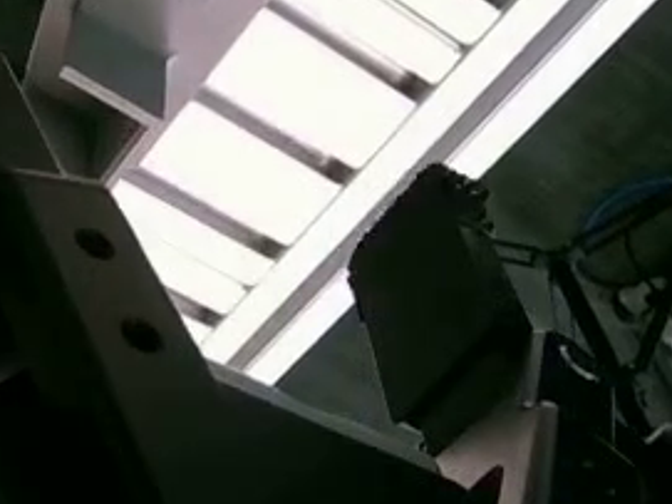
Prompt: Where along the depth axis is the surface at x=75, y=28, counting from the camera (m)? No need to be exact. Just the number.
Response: 0.28

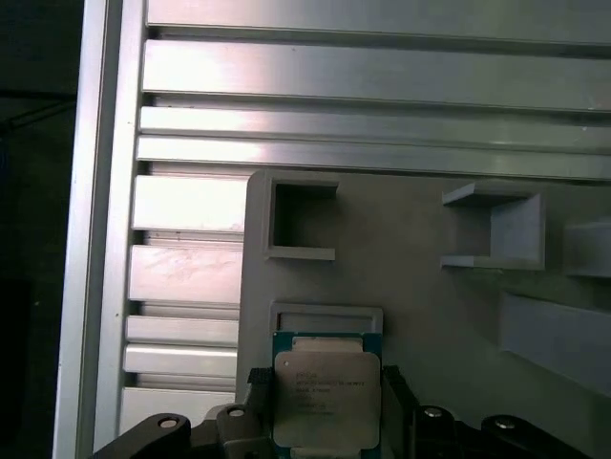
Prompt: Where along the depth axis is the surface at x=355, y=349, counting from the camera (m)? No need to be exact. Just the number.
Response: 0.15

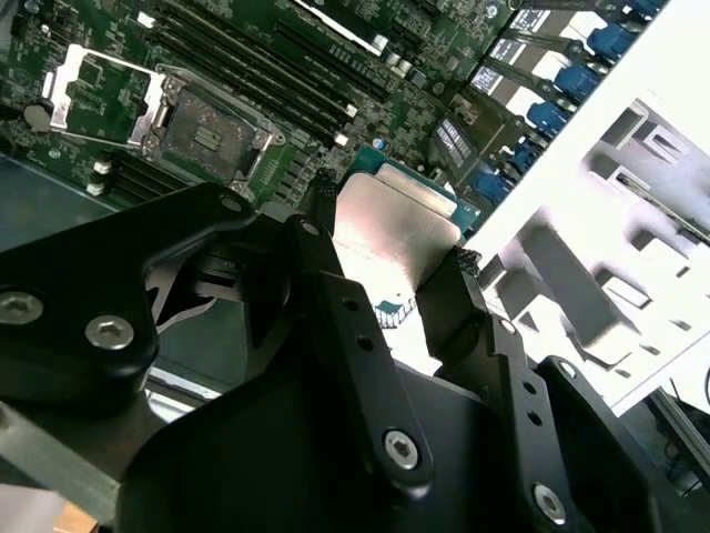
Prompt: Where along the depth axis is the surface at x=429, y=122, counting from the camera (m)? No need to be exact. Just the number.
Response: 0.33

